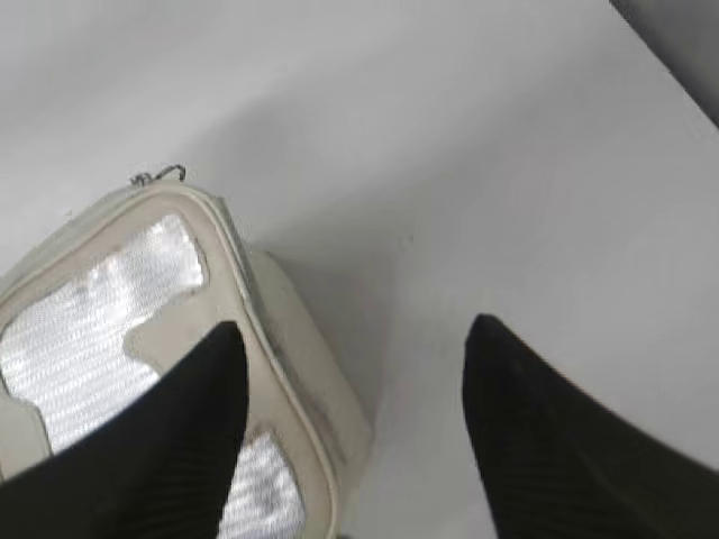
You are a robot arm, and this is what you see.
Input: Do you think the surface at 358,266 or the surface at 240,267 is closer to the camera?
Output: The surface at 240,267
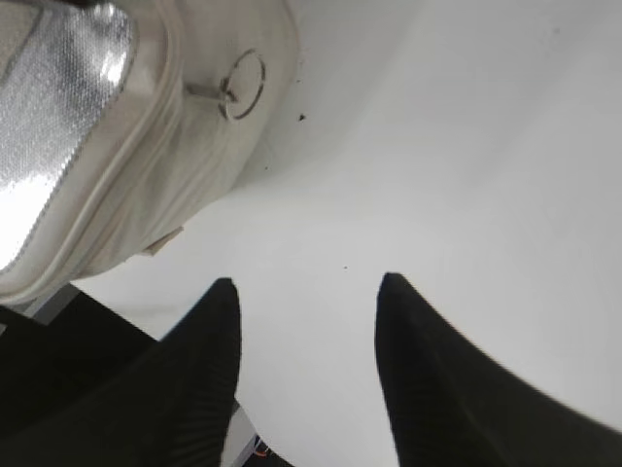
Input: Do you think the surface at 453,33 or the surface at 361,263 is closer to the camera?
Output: The surface at 453,33
